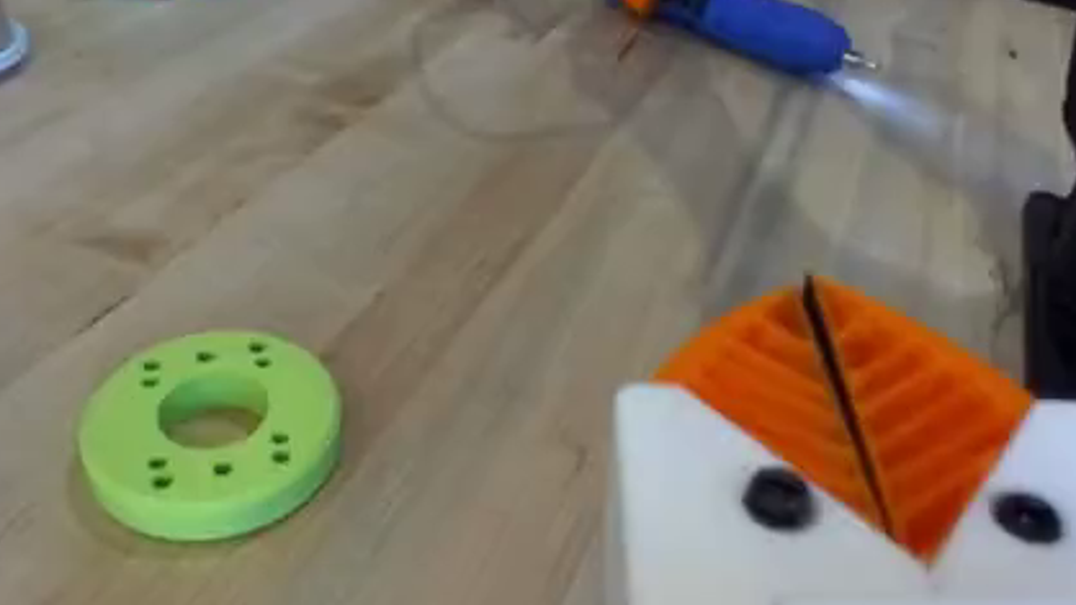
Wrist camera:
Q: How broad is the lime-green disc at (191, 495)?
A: roughly 0.09 meters
